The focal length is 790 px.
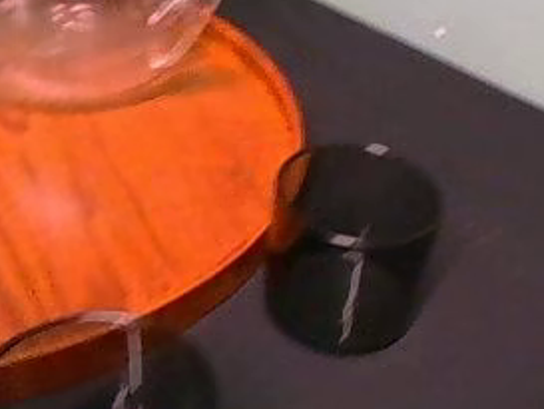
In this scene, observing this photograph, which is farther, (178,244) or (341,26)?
(341,26)

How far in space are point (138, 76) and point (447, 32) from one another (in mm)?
225

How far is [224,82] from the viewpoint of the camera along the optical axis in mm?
462

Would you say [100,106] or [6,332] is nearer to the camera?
[6,332]

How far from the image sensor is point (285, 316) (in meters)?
0.315

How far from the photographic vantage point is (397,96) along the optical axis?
484 mm

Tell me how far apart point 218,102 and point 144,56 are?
0.050 m

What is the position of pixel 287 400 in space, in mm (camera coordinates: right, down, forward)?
(6, 73, 292)

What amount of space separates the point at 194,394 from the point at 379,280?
8.4 centimetres

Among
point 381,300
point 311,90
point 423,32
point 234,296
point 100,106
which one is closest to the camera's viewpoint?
point 381,300

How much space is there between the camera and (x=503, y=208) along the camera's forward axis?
401 millimetres

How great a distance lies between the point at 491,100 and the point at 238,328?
0.259 metres

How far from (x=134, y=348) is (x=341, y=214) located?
131 mm

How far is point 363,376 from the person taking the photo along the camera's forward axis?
0.303 meters

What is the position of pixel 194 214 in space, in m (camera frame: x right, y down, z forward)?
(-0.034, 0.005, 0.367)

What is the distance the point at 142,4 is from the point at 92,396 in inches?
8.30

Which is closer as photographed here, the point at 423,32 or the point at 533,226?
the point at 533,226

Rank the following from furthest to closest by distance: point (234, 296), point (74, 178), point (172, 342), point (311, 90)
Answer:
1. point (311, 90)
2. point (74, 178)
3. point (234, 296)
4. point (172, 342)

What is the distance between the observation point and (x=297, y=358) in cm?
30.9

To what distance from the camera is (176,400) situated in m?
0.252

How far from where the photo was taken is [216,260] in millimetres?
344

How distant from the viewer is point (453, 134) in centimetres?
45.6

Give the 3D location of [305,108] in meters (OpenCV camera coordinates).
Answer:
(0.021, -0.055, 0.461)
